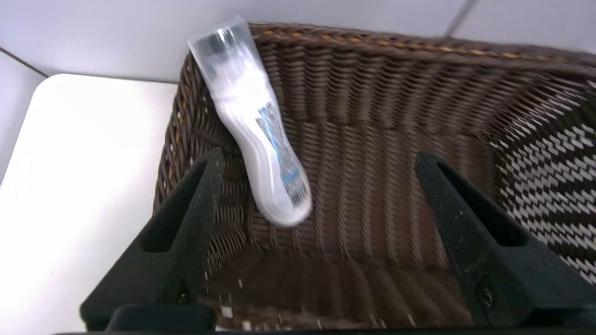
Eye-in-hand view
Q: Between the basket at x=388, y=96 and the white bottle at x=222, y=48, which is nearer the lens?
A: The white bottle.
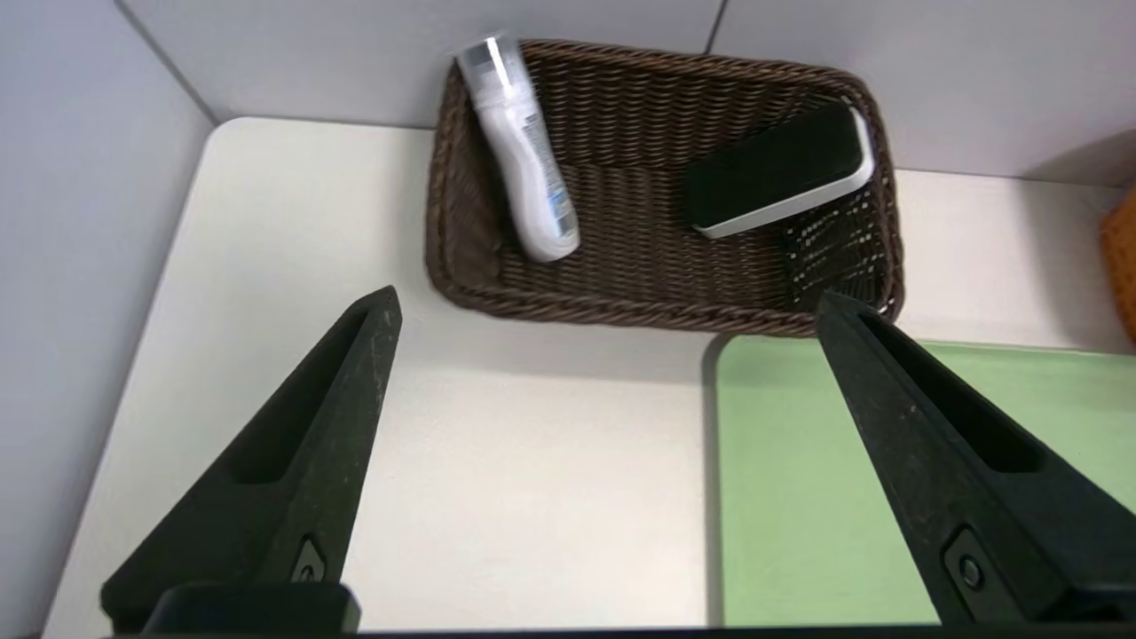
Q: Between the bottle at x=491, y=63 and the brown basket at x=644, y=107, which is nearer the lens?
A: The bottle.
